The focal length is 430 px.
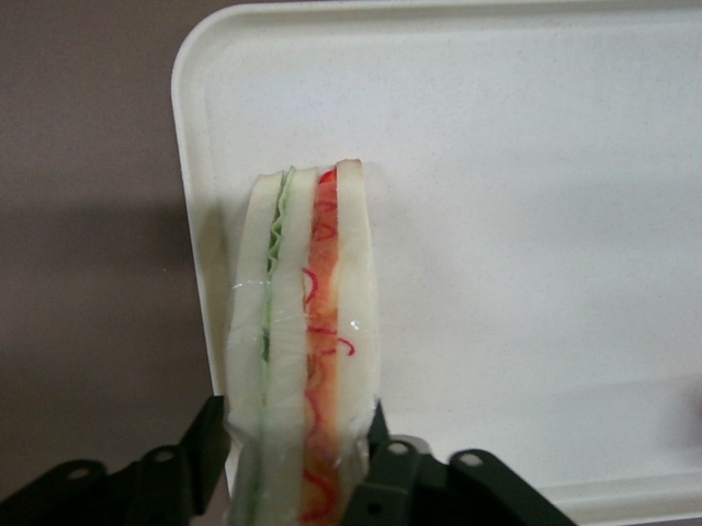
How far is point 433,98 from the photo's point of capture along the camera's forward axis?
0.191 metres

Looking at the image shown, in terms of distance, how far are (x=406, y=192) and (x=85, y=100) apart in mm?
146

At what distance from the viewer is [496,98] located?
7.59 inches

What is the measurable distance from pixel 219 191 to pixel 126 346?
0.091 meters

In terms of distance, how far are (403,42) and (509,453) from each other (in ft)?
0.710

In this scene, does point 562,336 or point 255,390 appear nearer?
point 255,390

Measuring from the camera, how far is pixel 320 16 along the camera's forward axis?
0.593 feet

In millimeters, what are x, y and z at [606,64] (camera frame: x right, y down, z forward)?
(115, -94, 193)

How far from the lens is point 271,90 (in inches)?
7.30

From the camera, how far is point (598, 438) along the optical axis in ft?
0.773

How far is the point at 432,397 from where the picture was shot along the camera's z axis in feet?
0.729

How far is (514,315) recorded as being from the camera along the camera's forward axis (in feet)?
0.708

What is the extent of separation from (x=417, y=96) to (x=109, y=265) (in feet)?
0.533

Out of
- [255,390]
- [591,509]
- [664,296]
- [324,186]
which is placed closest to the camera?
[255,390]

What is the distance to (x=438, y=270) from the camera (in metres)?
0.208

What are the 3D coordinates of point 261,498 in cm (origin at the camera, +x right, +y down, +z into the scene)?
(-2.5, 6.2, 11.4)

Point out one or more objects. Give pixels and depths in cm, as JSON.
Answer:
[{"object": "sandwich", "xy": [302, 328], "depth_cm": 13.6}]

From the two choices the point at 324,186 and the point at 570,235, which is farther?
the point at 570,235
